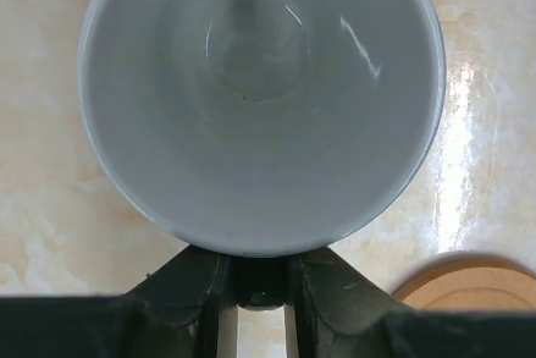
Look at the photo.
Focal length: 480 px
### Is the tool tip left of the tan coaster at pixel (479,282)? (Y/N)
Y.

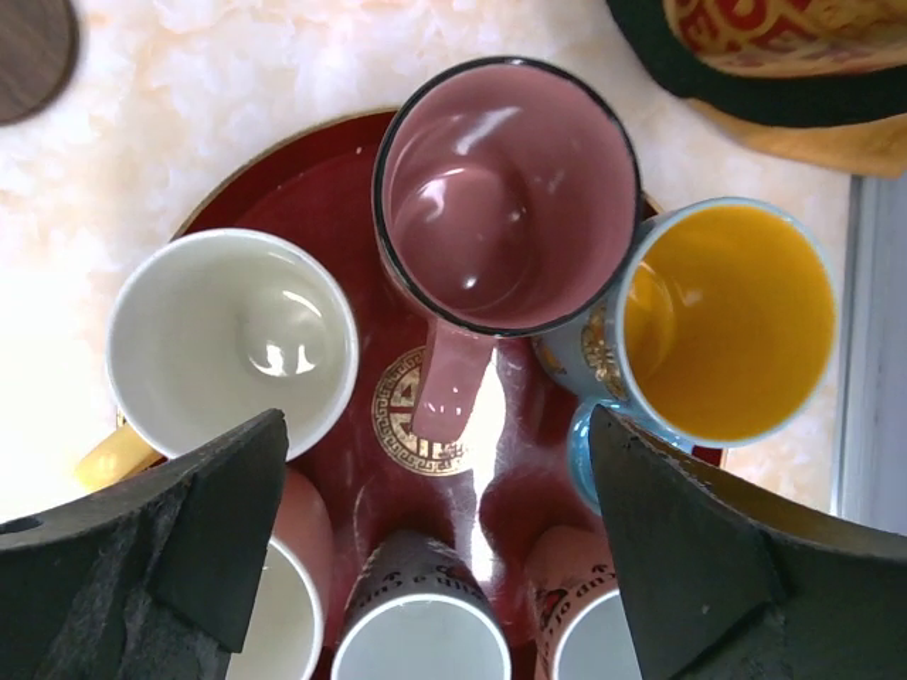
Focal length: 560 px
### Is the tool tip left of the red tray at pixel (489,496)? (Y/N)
Y.

